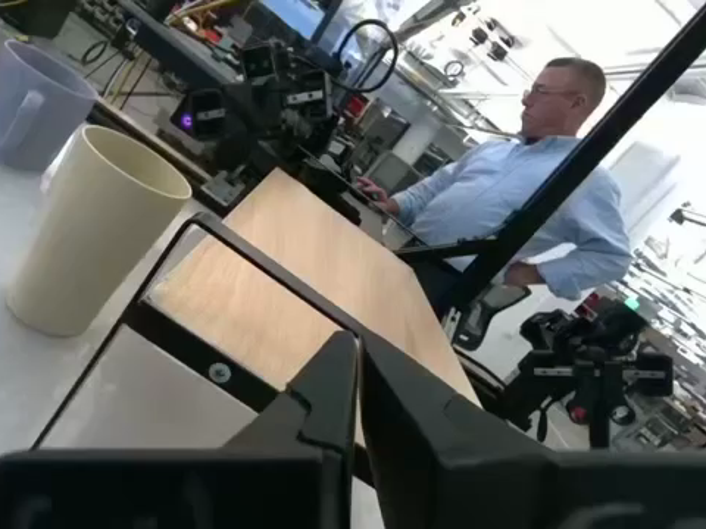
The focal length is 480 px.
pixel (63, 206) distance from lens - 28.8 cm
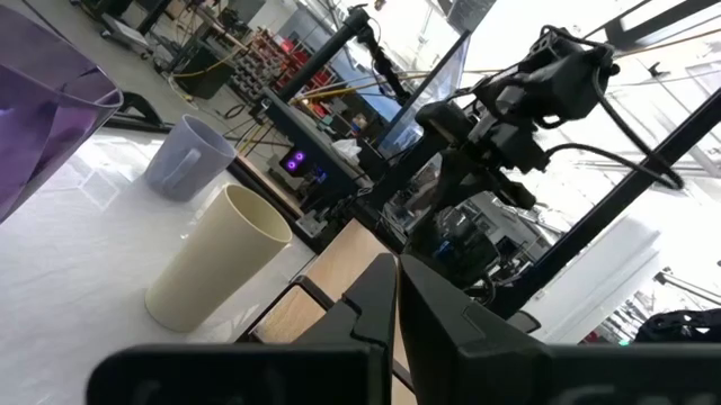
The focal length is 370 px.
pixel (406, 313) distance from lens - 8.9 cm
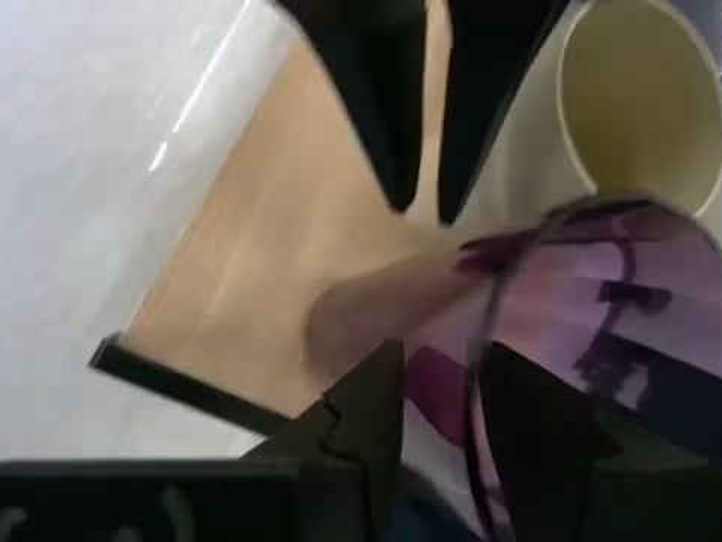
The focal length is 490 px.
pixel (151, 368) distance from lens - 17.8 cm
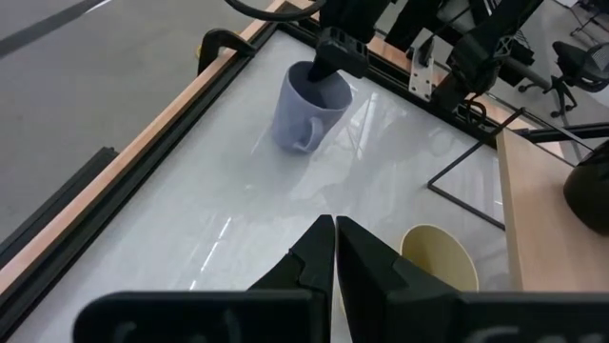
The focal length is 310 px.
pixel (93, 219) distance from lens - 29.3 cm
